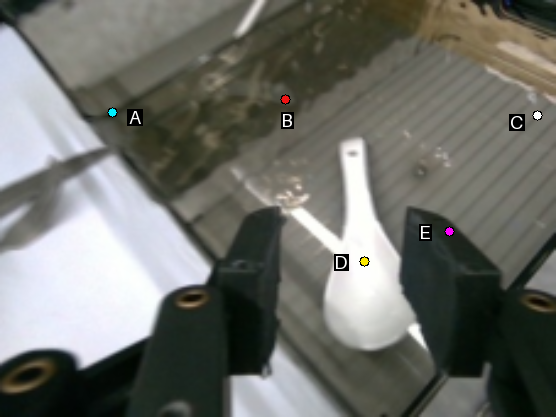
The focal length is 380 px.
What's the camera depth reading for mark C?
roughly 23.7 cm
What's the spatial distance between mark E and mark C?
roughly 21.6 cm
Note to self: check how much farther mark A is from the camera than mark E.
roughly 10.1 cm
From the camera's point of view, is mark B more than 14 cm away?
yes
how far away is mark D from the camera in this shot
roughly 18.4 cm
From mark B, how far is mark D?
roughly 11.6 cm
